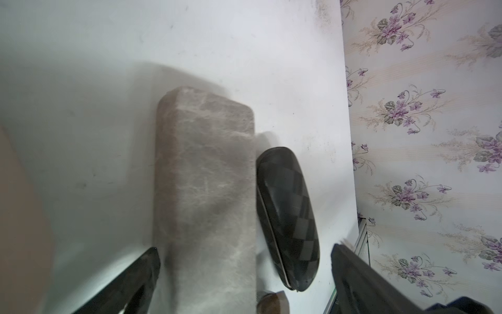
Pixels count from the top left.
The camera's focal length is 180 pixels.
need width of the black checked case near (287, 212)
I'd say 58mm.
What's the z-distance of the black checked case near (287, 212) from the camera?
170mm from the camera.
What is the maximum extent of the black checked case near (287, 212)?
About 152mm.
